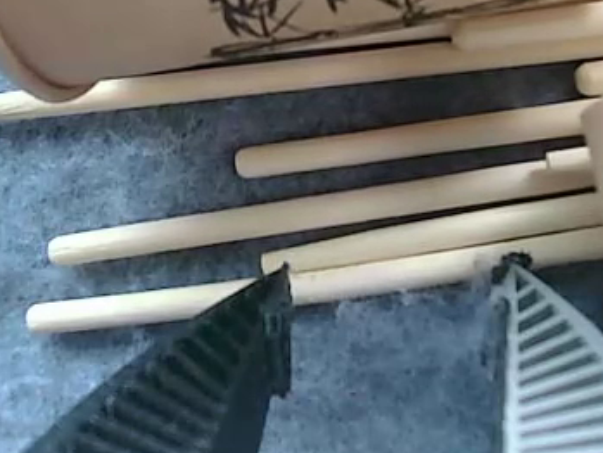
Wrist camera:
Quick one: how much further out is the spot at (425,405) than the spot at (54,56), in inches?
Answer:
1.6 in.
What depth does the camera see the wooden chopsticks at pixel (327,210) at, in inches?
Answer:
5.4 in.
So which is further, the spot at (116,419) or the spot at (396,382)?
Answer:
The spot at (396,382).
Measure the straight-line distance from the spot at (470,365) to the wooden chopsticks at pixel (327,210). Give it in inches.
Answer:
1.4 in.
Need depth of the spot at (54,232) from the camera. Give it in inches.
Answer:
6.0 in.
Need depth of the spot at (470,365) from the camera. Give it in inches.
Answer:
5.3 in.
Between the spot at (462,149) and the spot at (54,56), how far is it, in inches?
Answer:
2.7 in.
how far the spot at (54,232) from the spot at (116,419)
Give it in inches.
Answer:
2.5 in.
